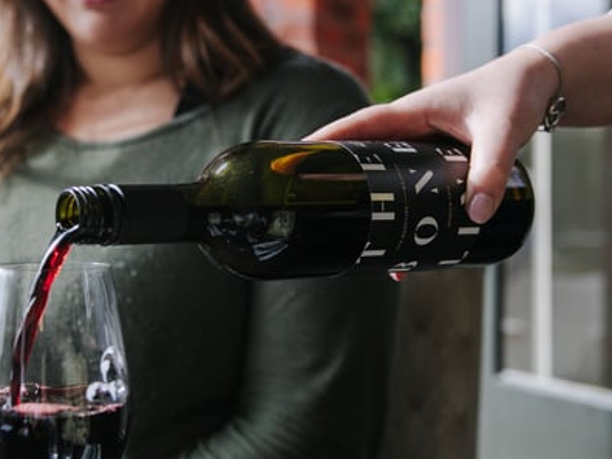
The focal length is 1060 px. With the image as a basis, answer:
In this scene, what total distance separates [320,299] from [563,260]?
0.85m

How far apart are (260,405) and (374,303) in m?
0.15

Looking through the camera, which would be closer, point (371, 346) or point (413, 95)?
point (413, 95)

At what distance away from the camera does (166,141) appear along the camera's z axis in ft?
3.77

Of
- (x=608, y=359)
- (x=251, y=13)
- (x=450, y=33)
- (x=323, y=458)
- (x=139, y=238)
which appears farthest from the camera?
(x=450, y=33)

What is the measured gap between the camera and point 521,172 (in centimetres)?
78

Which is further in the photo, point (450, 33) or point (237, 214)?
point (450, 33)

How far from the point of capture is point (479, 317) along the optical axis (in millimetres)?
1136

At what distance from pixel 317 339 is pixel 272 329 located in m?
0.05

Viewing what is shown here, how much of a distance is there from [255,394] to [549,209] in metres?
0.90

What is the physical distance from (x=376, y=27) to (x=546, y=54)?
558cm

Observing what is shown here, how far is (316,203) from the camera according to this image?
70 centimetres

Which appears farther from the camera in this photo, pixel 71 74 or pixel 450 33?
pixel 450 33

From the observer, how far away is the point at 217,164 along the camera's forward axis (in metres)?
0.71

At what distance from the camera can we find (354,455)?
1.04 meters

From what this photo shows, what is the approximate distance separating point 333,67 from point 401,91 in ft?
16.8

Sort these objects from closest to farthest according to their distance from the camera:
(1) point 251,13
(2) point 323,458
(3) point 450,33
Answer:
(2) point 323,458 < (1) point 251,13 < (3) point 450,33

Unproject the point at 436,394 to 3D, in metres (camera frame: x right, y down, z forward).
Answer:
(0.14, 0.17, 1.12)

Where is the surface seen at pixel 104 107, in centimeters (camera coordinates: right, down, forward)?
(-24, -14, 125)

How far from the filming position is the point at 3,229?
116 cm

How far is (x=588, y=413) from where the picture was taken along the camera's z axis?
1593mm

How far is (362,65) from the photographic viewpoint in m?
3.24

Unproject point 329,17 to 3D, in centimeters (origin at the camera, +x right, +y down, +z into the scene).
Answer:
(7, -60, 301)
